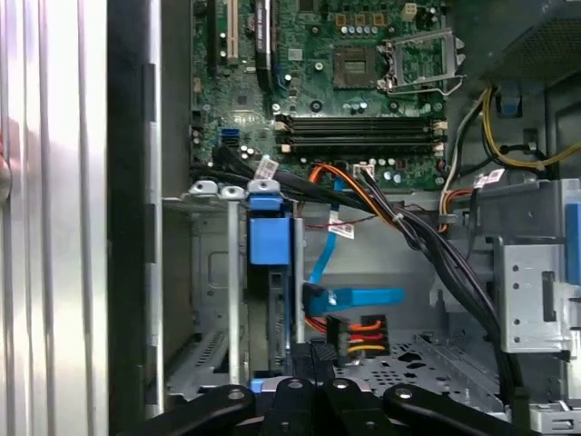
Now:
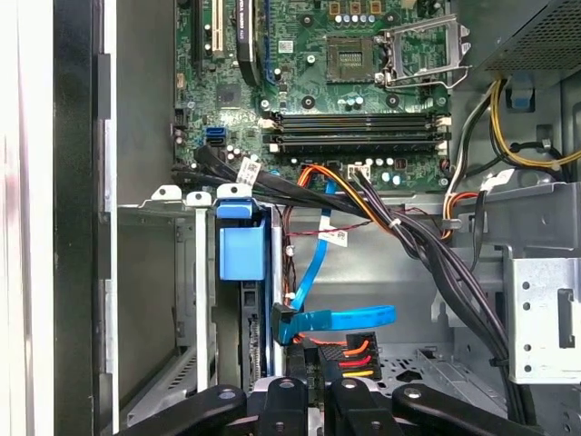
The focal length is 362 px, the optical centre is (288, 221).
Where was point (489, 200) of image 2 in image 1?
[482, 196]
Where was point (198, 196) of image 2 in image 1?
[231, 190]
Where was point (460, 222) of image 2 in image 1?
[456, 217]
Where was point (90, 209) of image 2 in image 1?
[138, 201]
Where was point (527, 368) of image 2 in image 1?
[516, 339]
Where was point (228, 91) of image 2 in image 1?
[241, 95]
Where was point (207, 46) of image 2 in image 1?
[222, 53]
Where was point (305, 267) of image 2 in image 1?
[315, 258]
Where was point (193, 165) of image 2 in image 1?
[210, 164]
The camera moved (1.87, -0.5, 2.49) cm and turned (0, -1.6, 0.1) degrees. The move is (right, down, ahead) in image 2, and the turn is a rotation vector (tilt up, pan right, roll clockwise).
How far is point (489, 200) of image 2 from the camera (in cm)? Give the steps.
In image 1: (482, 196)
Lens distortion: small
With the camera's turn undone = (482, 196) rotated by (0, 1.6, -0.1) degrees = (495, 195)
Parallax in x = 495 - 489 = 6 px, too small to triangulate
Depth by eye ~ 24.8 cm
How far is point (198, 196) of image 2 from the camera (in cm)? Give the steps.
In image 1: (231, 190)
Lens distortion: small
With the camera's turn undone = (231, 190) rotated by (0, 1.6, -0.1) degrees = (241, 190)
Parallax in x = 241 - 198 = 43 px
Pixels from centre = 241 - 288 = -47 px
Depth = (focal length * move right - pixels from centre * move ahead) / parallax = (362 * 1.87 - (-47) * 2.49) / 43 = (676.94 - (-117.03)) / 43 = 793.97 / 43 = 18.5 cm
